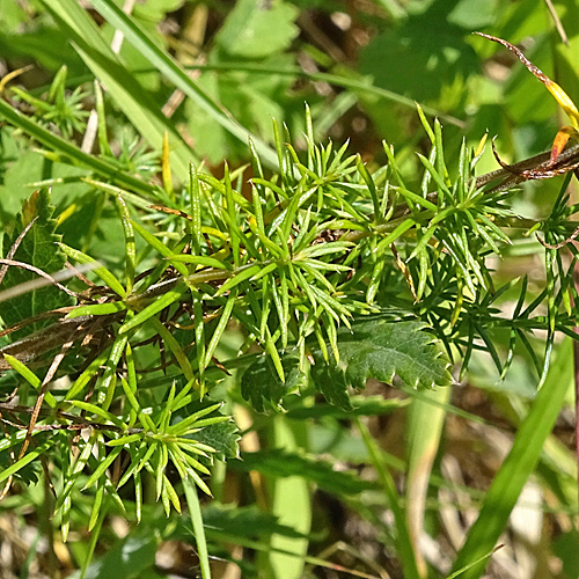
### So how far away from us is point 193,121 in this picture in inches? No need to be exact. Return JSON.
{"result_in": 12}

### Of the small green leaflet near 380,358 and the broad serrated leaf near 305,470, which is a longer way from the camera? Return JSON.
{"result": "broad serrated leaf"}

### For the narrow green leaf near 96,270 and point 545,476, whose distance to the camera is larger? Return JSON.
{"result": "point 545,476"}

